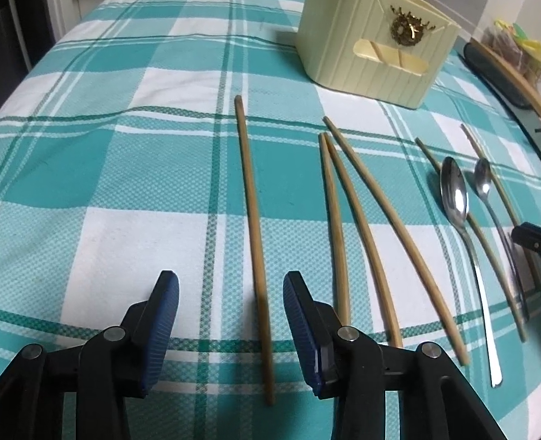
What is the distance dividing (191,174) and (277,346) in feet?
0.40

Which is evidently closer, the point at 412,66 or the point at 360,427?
the point at 360,427

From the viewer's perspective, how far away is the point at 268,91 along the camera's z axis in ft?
0.84

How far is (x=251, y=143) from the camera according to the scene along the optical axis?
8.42 inches

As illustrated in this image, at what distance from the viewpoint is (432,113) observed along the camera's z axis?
12.61 inches

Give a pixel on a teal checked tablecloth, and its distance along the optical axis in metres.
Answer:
[90, 186], 0.163 metres

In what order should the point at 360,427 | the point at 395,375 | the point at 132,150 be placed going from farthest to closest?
the point at 132,150, the point at 395,375, the point at 360,427

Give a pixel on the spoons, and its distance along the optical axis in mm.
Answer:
[455,194], 213 mm

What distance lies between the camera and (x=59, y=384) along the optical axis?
0.06 meters

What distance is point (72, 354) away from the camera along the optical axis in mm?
64

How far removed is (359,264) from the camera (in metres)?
0.18

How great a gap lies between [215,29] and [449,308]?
403mm

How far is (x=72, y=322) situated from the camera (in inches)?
4.69

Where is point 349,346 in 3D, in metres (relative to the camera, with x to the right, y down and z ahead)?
(0.024, 0.037, 0.077)

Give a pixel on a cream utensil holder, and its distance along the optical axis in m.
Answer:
(371,35), 0.227 m

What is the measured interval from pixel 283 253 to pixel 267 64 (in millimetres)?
222

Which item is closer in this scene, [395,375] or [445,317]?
[395,375]

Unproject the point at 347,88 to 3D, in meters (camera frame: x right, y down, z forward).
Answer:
(0.087, -0.139, 0.282)

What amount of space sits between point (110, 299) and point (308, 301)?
0.10 m

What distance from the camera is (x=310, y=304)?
0.10 m
